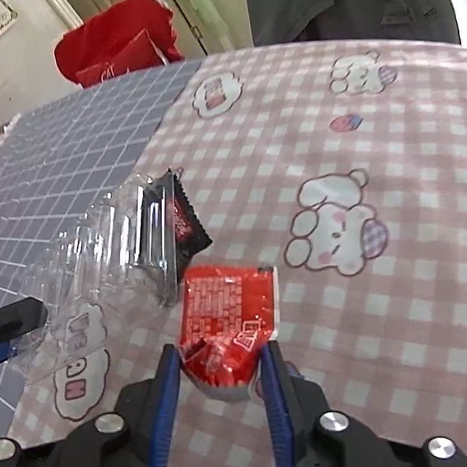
(1) Which side of the grey grid cloth at 65,153 do I nudge, right or left, so it ends up farther from the middle of the image?
A. right B. left
Solution: A
(2) Assuming grippers parked at each side edge of the image and the closer one picks things up, will the right gripper pick up the grey grid cloth at 65,153?
A. no B. yes
Solution: A
